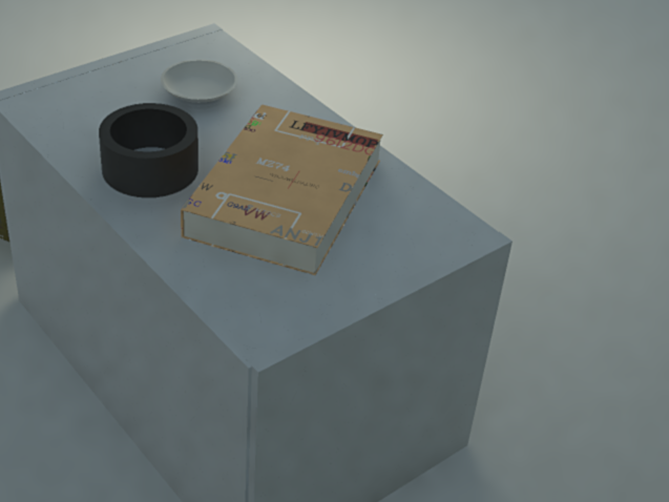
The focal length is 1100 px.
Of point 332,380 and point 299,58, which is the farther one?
point 299,58

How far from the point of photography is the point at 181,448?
3.655 ft

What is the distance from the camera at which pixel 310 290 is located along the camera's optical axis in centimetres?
99.2

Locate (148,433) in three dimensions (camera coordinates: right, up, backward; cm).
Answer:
(-19.9, -19.5, -117.6)

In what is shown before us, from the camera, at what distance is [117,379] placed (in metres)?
1.194

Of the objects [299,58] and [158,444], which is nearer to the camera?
[158,444]

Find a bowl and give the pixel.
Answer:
(199,80)

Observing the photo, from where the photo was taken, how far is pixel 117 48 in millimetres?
1880

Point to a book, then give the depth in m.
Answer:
(283,189), 1.049 m

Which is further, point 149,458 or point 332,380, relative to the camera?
point 149,458

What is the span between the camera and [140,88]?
4.039 feet

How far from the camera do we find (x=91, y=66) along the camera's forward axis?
4.133 feet

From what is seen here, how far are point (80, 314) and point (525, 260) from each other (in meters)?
0.625

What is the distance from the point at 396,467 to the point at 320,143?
0.354 metres

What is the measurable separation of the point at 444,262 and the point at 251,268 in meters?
0.181

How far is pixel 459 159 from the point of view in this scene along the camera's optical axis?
5.555 feet

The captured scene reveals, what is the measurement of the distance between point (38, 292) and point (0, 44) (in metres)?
0.723

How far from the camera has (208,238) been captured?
40.50 inches

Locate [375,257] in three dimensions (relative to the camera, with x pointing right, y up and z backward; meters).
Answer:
(0.038, -0.006, -1.033)
